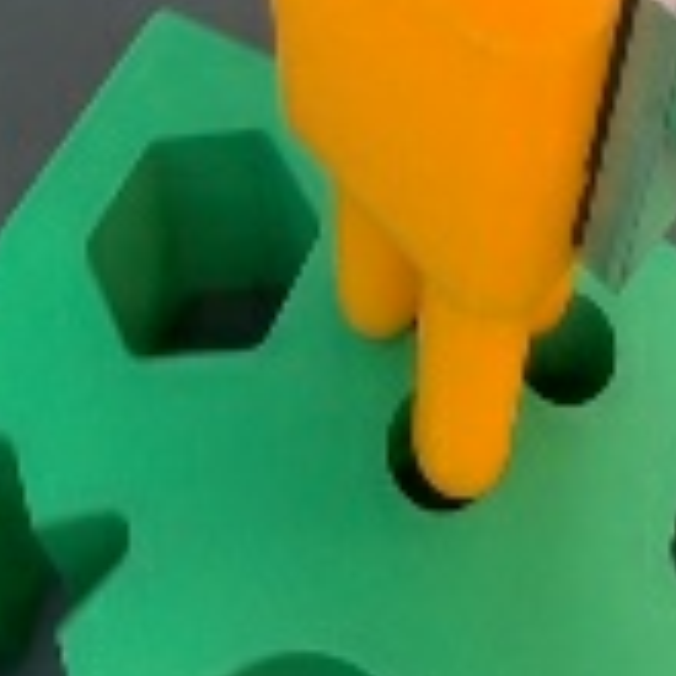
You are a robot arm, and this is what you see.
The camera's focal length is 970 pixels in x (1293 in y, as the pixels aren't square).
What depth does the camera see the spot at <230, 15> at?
About 32.0 cm
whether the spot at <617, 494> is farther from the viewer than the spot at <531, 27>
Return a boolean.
True
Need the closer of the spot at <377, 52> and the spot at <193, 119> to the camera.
The spot at <377, 52>
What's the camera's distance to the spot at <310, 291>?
About 21.1 cm
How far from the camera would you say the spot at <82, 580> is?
About 20.6 cm
